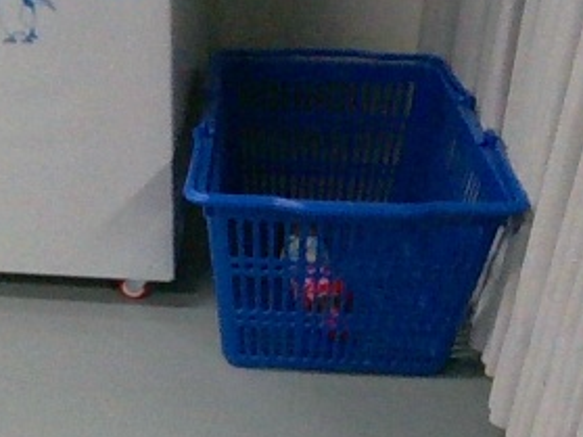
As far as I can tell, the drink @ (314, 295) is 91 centimeters from the camera.
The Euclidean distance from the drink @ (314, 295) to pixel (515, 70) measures 30 centimeters.
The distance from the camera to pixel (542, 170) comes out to 81 centimeters.
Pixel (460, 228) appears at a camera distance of 84 centimeters.
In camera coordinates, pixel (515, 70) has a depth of 87 centimeters.
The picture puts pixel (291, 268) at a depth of 89 centimeters.
